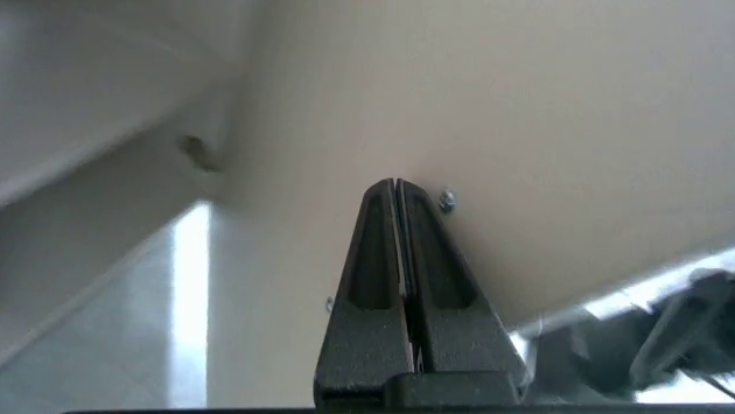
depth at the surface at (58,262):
0.514 meters
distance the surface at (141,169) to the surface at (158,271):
0.185 meters
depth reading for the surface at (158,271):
0.683 meters
